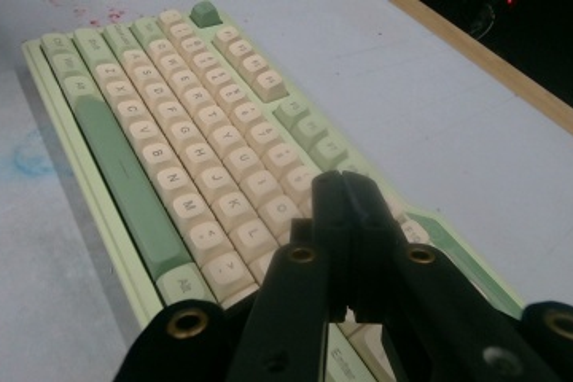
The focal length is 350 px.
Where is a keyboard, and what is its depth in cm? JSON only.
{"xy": [199, 142], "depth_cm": 19.4}
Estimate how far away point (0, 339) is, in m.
0.143
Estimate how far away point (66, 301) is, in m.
0.156
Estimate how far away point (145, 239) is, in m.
0.153
